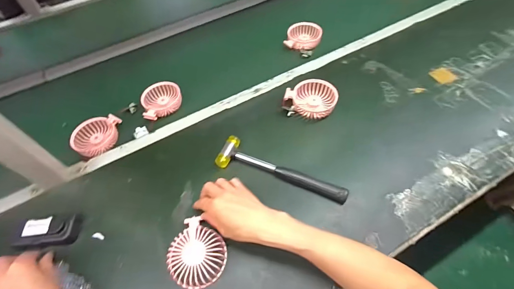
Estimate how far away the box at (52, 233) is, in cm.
45.7
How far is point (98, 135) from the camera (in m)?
0.581
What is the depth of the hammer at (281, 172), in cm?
49.8
